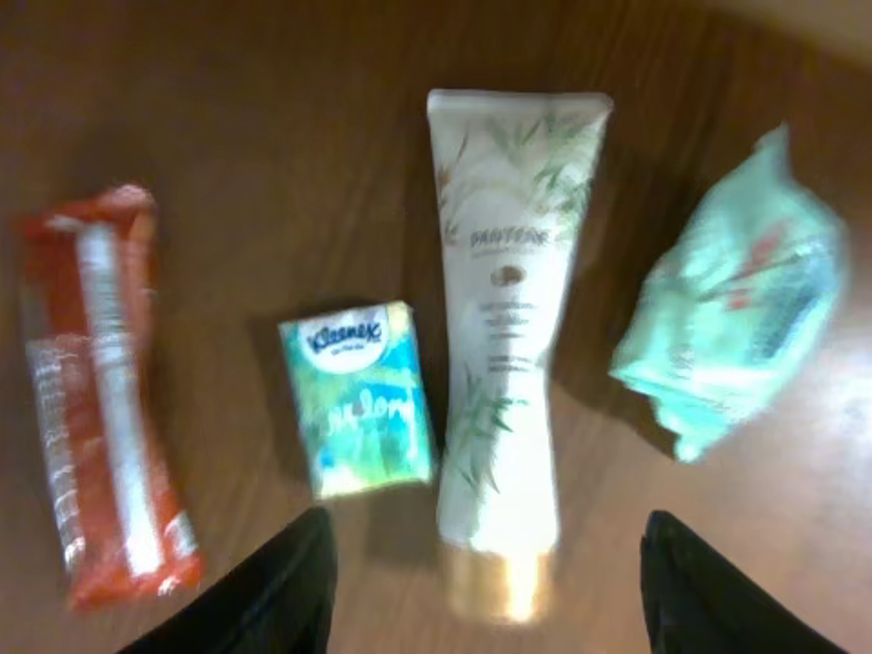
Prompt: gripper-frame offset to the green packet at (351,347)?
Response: Left: 51 mm, down: 29 mm, forward: 125 mm.

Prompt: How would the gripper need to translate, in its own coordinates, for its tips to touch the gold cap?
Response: Right: 4 mm, down: 98 mm, forward: 79 mm.

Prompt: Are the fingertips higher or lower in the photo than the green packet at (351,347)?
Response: Lower.

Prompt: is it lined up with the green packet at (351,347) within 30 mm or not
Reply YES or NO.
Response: NO.

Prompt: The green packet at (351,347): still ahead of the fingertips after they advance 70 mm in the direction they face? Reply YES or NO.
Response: YES.

